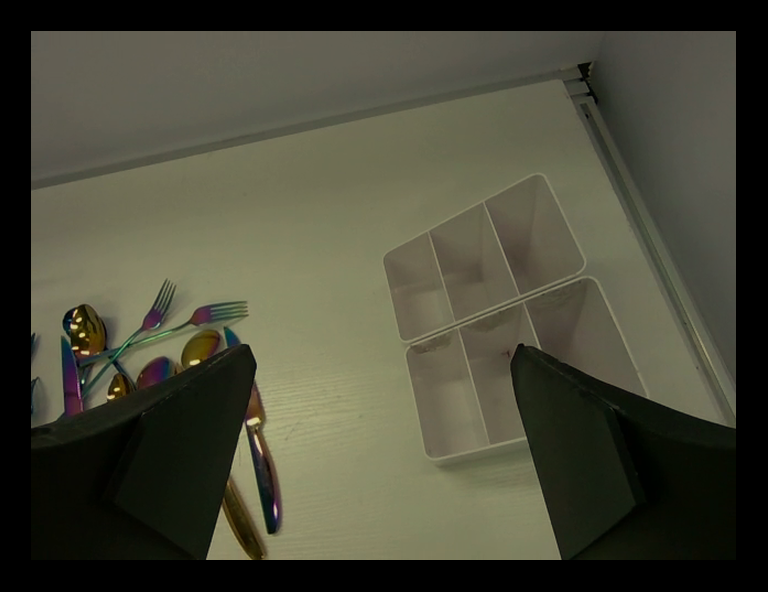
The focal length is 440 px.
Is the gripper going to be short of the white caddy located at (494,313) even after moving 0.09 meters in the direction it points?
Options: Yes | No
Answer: Yes
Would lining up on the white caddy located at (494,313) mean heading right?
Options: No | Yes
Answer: Yes
